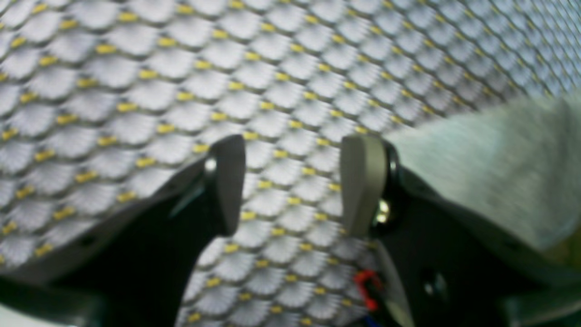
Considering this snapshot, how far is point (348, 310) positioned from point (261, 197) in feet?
0.42

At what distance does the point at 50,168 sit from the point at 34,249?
0.176 ft

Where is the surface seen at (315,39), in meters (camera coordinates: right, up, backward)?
(0.017, 0.107, -0.207)

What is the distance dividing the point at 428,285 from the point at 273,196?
0.14 meters

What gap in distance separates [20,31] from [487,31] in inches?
15.53

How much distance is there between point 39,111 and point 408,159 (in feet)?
0.92

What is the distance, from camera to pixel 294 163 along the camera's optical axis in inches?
8.06

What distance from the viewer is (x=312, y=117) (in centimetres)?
20.7

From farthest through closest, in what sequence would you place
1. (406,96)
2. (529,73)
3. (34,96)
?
1. (529,73)
2. (406,96)
3. (34,96)

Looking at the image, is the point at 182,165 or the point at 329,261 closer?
the point at 182,165

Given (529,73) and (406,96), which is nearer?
(406,96)

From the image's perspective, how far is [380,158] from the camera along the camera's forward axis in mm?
86

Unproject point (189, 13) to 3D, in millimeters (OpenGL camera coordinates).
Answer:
(-79, 114, -183)

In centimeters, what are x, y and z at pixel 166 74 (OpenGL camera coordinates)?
(-9.4, 6.7, -17.9)

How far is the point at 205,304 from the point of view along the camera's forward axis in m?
0.18

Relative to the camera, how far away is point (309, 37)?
20.6 centimetres

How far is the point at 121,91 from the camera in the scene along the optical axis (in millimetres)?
171

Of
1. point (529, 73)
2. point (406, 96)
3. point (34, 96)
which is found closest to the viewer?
point (34, 96)

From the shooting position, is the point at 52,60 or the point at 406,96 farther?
the point at 406,96

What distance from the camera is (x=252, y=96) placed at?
0.20 m

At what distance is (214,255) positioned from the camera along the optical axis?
0.19m

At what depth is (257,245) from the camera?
0.644 feet

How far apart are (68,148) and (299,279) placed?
19.3cm
